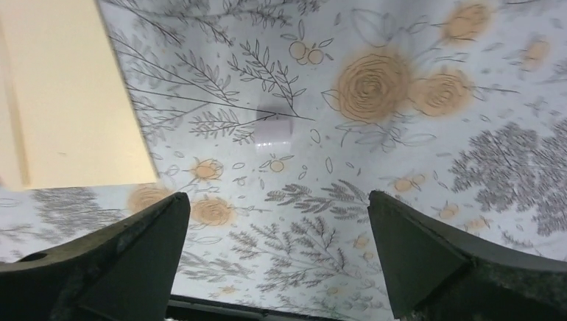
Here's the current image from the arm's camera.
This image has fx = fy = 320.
Input: how far away is the spot at (152, 46) from the spot at (354, 112)
1: 0.07 m
2: 0.12 m
Output: 2
Input: Given 0.1 m, is the spot at (122, 126) nearer the camera than that?
1: Yes
2: No
Output: 2
Input: the depth at the spot at (287, 171)?
1: 0.22 m
2: 0.47 m
3: 0.10 m
Output: 1
